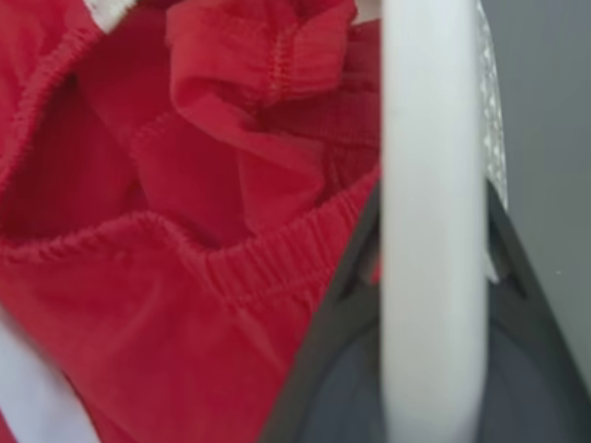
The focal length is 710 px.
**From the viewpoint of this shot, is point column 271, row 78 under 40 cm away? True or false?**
True.

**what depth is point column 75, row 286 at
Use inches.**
8.1

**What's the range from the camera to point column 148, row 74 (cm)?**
20.6

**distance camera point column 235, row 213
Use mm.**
200

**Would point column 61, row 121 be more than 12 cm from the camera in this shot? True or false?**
True.

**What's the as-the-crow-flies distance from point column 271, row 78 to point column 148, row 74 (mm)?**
41

